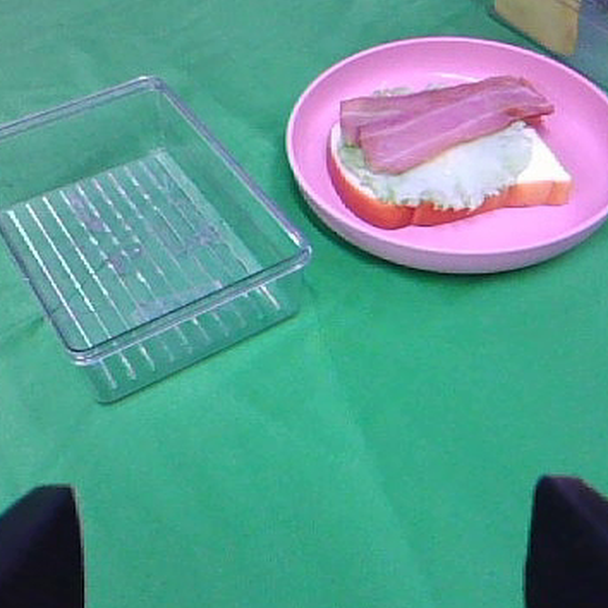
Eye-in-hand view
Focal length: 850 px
Would moving the gripper 70 centimetres in its pointing direction leave it still before the bacon at pixel [401, 131]?
No
Operator question: is the bacon at pixel [401, 131] to the gripper's left in this view?
No
